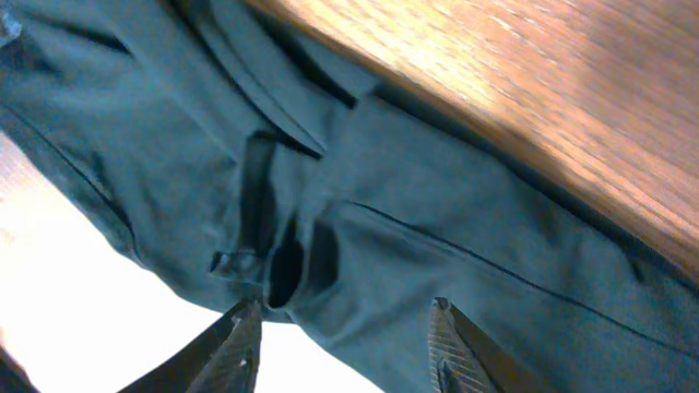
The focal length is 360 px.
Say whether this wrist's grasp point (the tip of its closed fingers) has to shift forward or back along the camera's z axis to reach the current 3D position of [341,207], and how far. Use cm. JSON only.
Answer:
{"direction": "forward", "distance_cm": 9.2}

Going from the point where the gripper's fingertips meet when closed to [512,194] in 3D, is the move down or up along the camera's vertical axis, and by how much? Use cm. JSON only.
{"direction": "up", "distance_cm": 3.5}

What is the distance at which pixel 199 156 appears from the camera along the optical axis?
0.771 ft

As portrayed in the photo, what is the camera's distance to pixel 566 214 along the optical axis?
6.42 inches

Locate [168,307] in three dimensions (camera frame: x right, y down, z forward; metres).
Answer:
(-0.142, 0.090, 0.281)

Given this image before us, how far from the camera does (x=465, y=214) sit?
0.170 meters

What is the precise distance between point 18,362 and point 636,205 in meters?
0.568

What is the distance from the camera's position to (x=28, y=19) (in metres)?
0.250

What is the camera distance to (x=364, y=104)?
6.98 inches

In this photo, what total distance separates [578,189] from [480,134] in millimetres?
52

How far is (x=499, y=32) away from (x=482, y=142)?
5.1cm

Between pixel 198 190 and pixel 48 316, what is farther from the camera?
pixel 48 316

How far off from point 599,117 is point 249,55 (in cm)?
17.8

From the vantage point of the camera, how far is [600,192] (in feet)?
0.532

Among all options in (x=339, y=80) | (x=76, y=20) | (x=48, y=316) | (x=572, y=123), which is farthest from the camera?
(x=48, y=316)

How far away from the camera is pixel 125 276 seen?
29.1cm

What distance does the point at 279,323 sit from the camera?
0.804 ft

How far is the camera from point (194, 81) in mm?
209

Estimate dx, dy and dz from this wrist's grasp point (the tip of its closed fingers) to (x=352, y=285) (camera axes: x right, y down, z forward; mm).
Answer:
(3, 14, 97)

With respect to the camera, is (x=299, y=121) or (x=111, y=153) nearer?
(x=299, y=121)

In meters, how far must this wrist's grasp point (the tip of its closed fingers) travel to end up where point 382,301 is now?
0.095

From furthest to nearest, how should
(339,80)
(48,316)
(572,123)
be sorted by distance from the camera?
(48,316)
(339,80)
(572,123)

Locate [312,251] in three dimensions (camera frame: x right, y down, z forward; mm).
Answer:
(-18, 31, 192)

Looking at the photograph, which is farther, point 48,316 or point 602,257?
point 48,316

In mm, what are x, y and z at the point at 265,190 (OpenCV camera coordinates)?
(-45, -3, 201)

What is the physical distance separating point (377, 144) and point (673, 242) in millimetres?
140

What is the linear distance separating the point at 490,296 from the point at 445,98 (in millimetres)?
99
